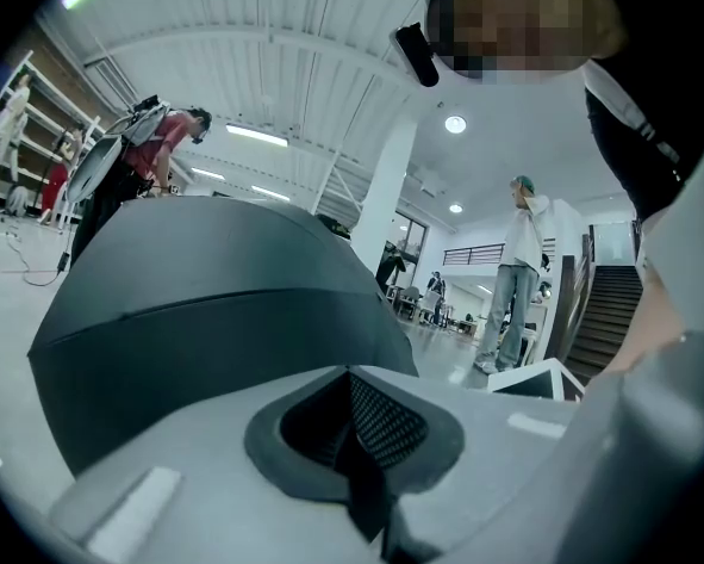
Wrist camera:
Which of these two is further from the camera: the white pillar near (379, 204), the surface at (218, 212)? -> The white pillar near (379, 204).
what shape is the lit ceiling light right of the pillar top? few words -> Round
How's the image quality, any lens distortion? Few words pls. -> Strong fisheye distortion, dark corners, somewhat soft
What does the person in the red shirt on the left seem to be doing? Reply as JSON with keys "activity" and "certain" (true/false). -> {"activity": "leaning forward and looking down, possibly working on something in front of them", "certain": false}
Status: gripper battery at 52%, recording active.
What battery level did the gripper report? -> The gripper reported a battery level of 52%.
